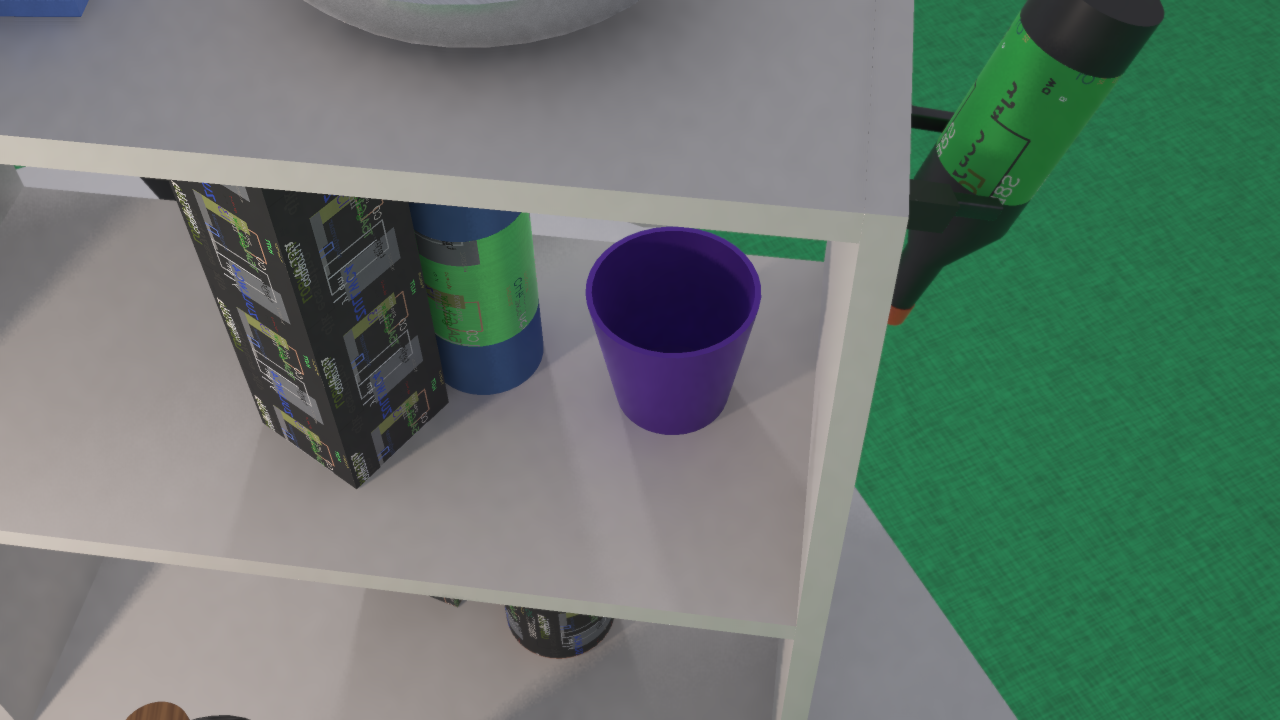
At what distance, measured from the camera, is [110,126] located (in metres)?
0.442

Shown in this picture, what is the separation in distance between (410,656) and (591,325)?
30.3 centimetres

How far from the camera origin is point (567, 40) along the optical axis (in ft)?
1.532

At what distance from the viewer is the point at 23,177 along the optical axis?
1218 millimetres

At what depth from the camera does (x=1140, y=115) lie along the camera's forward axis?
8.248 ft

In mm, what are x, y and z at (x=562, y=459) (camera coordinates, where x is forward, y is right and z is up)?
(681, -39, -50)

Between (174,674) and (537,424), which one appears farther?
(174,674)

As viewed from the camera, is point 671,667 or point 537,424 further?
point 671,667

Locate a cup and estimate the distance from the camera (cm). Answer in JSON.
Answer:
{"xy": [673, 314], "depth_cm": 70.7}

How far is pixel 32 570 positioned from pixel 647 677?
0.399 metres

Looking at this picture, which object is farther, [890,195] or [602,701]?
[602,701]

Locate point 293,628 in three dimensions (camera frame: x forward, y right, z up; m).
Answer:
(0.920, -0.235, -0.182)

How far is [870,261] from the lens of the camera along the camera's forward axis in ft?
1.406

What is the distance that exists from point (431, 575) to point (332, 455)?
78 millimetres

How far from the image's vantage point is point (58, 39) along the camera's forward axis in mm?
471

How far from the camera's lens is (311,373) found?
60.4 cm

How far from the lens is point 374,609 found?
36.54 inches

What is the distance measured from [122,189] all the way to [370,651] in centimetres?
53.6
